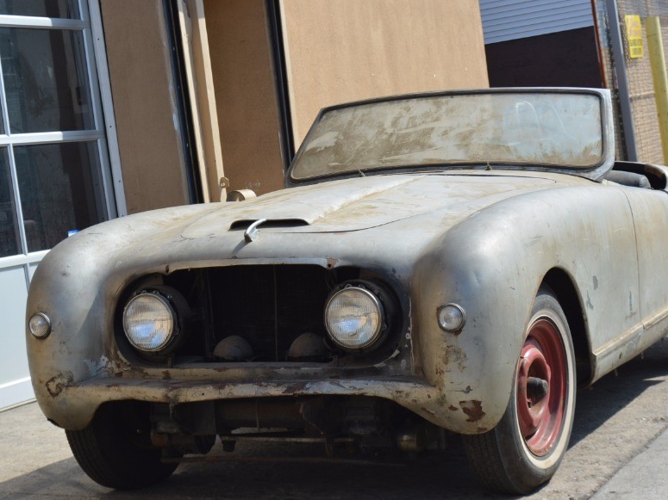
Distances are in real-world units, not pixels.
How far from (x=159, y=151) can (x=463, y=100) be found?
104 inches

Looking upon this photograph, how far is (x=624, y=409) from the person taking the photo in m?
4.61

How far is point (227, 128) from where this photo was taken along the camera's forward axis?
8.36 m

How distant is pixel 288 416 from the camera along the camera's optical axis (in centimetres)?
344

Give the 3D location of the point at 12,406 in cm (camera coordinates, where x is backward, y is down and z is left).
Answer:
(-603, 91, 186)

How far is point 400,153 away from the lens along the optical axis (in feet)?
16.1

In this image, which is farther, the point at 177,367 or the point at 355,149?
the point at 355,149

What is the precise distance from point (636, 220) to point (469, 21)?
8.07m

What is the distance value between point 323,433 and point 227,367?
0.39 meters

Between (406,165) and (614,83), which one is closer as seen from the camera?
(406,165)

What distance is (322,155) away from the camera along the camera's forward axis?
517 cm

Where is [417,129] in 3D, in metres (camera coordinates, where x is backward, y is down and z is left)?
(-5.03, -0.59, -0.41)

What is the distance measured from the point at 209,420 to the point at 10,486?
1331 mm

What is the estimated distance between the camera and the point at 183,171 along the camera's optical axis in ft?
23.2

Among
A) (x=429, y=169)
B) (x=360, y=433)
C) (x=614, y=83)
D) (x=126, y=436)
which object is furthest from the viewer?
(x=614, y=83)

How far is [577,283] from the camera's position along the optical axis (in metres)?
3.75

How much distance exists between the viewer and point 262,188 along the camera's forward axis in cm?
832

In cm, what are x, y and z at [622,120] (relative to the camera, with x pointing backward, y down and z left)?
(-1343, -171, -378)

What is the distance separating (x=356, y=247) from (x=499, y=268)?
1.53 feet

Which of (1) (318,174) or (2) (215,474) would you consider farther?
(1) (318,174)

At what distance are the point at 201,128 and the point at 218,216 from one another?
3364 millimetres

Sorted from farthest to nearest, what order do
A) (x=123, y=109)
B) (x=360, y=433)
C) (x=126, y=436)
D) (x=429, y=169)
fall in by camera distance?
(x=123, y=109), (x=429, y=169), (x=126, y=436), (x=360, y=433)

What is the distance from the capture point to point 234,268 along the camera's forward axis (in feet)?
12.1
